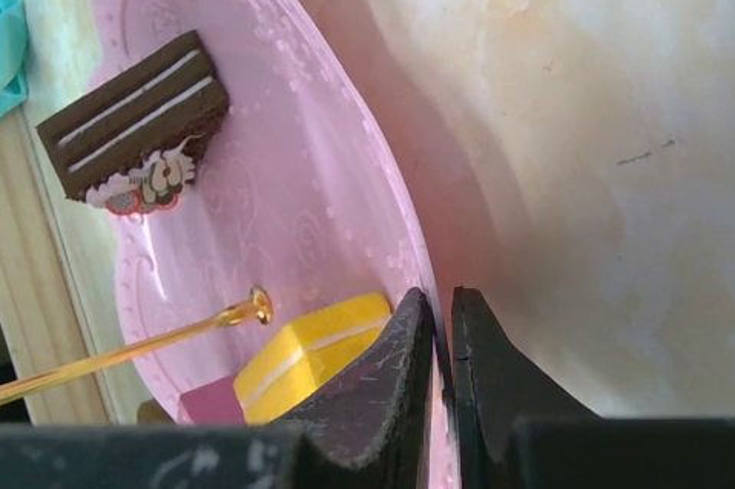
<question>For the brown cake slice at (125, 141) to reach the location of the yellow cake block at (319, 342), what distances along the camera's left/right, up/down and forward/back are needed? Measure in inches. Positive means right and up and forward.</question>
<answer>(3.2, -2.2, -2.4)</answer>
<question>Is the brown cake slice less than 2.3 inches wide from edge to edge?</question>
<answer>Yes.</answer>
